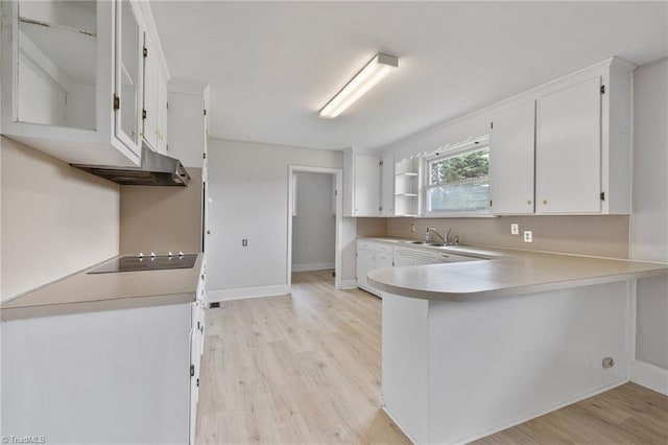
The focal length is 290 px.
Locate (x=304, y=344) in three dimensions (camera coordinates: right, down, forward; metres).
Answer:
(-0.29, 1.18, 2.84)

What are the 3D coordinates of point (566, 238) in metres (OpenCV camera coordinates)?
(2.09, 0.15, 2.62)

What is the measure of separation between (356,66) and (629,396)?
10.1ft

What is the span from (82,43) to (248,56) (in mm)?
1195

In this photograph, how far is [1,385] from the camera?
0.94 metres

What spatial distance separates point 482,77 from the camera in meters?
2.45

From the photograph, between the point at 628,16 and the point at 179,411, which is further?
the point at 628,16

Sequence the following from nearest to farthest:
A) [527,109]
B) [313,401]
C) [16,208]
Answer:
[16,208], [313,401], [527,109]

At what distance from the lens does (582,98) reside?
2285 millimetres

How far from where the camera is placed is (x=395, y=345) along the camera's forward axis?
1735mm

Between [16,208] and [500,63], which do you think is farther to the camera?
[500,63]

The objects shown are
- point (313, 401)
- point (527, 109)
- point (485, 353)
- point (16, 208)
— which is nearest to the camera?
point (16, 208)

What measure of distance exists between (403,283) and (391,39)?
1.59m

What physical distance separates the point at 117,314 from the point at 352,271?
4278mm

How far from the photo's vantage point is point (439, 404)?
1509 mm

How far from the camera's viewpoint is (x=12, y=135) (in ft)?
3.37

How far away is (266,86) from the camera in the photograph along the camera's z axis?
266 centimetres

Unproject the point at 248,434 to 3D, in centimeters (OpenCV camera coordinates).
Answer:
(-48, 120, 166)

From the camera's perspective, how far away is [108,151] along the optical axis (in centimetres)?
130

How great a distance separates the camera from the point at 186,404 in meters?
1.19

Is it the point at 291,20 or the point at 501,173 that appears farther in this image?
the point at 501,173

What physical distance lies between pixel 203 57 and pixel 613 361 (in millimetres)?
3758

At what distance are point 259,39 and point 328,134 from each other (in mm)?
2215
